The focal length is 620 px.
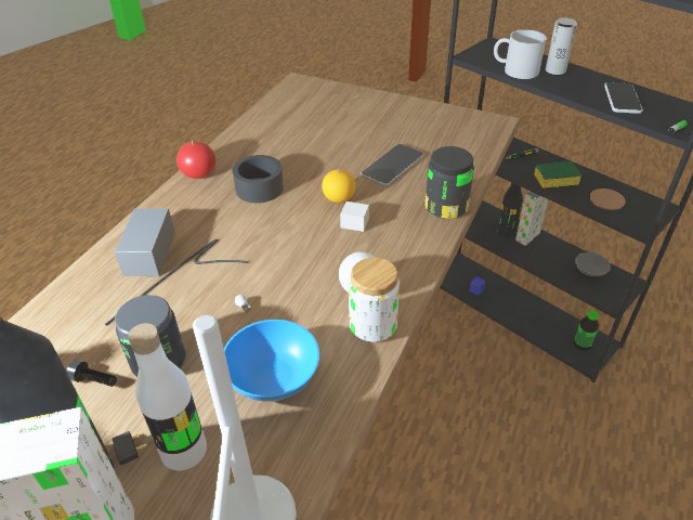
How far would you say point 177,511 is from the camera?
29.88 inches

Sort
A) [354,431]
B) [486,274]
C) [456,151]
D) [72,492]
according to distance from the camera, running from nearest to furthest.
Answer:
[72,492], [354,431], [456,151], [486,274]

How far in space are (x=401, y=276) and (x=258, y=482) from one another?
0.427 meters

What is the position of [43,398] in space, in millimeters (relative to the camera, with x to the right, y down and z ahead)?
(-306, 140, 633)

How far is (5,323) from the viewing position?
0.607 metres

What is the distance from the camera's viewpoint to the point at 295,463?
804 mm

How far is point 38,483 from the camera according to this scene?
0.577 metres

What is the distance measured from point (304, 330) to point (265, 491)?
23.4 centimetres

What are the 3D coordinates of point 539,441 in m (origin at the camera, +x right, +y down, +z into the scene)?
(0.560, 0.526, 1.812)

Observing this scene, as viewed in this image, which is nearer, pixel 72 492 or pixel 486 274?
pixel 72 492

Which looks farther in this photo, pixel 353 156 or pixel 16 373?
pixel 353 156

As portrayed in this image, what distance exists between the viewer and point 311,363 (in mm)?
893

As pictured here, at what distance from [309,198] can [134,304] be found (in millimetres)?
452

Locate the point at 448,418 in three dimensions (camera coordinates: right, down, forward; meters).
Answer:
(0.307, 0.475, 1.872)

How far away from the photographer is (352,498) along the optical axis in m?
1.692

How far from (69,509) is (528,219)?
1597 mm

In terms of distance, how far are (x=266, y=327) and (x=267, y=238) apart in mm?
250

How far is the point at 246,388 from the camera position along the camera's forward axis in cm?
87.8

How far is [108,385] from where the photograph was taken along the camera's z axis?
881 millimetres

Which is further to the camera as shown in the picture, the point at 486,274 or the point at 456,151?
the point at 486,274

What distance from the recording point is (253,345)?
925mm

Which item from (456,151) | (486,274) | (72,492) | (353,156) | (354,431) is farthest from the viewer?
(486,274)

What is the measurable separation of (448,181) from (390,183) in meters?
0.169
